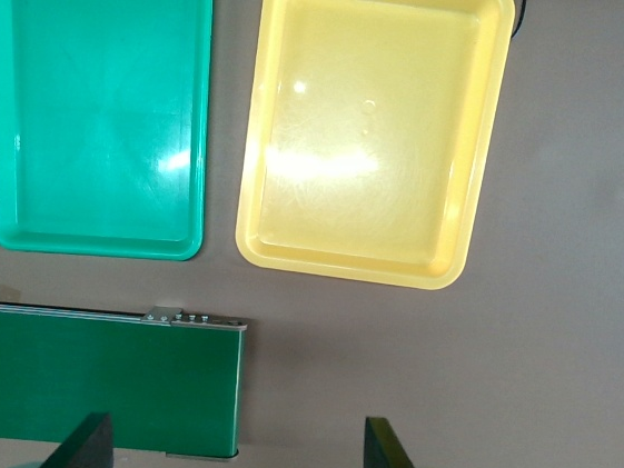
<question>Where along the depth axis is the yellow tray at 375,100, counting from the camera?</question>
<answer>491 millimeters</answer>
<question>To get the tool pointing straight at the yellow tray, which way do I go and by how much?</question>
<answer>134 millimeters to the right, 213 millimeters up</answer>
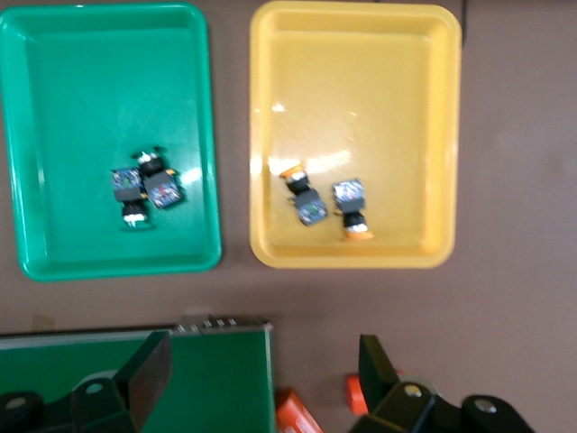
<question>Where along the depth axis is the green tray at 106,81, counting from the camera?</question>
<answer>451 millimeters</answer>
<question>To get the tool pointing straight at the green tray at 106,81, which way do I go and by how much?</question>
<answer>226 millimeters to the left, 203 millimeters up</answer>
